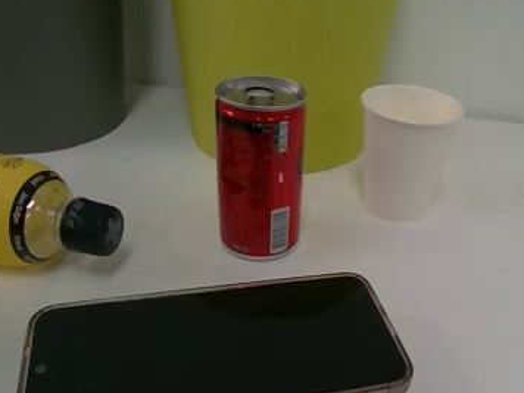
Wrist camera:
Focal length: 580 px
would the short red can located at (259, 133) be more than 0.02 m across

yes

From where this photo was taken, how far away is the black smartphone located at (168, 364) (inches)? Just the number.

10

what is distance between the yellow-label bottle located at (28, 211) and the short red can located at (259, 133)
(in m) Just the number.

0.13

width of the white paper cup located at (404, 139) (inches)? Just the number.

2

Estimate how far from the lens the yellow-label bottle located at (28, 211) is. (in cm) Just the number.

32

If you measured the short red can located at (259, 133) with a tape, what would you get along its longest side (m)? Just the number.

0.11

